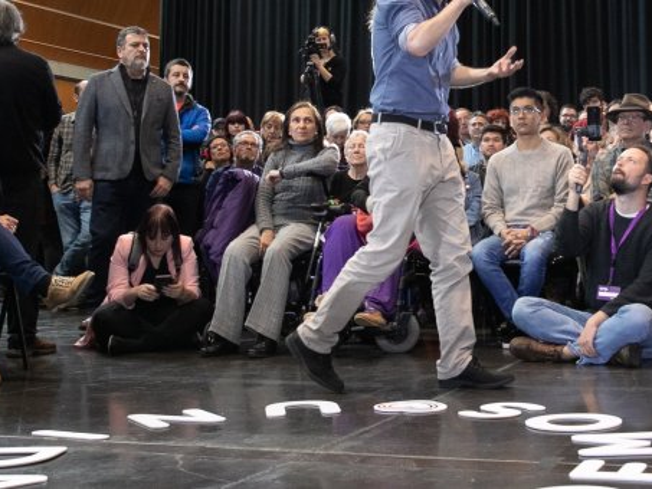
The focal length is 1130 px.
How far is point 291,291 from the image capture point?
5465 mm

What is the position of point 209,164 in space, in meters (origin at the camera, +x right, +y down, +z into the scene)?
(-0.73, -0.50, 7.07)

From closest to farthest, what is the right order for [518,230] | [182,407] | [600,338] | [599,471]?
[599,471], [182,407], [600,338], [518,230]

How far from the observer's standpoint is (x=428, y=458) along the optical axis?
2.68m

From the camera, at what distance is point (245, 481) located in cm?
246

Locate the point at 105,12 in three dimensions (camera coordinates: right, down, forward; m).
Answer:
(-2.48, -2.61, 12.75)

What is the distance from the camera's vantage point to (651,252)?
4596 millimetres

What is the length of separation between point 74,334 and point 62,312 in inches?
48.9

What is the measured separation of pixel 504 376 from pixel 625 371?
647mm

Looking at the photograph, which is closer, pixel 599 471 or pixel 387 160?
pixel 599 471

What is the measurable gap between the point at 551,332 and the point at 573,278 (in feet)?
2.64

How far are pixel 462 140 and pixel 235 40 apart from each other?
14.2 ft

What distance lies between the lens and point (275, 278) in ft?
16.8

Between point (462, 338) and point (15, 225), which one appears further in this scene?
point (15, 225)

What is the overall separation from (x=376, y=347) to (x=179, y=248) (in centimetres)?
103

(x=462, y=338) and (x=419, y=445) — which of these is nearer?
(x=419, y=445)

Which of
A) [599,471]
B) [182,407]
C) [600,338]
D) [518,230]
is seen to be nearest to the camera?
[599,471]

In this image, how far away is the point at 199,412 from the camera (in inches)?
134

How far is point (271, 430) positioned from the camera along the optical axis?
122 inches

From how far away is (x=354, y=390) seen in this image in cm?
387

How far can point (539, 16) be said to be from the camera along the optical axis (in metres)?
9.61

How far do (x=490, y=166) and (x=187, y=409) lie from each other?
243 centimetres

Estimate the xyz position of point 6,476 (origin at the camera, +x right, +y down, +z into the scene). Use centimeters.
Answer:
(-71, 52, 253)
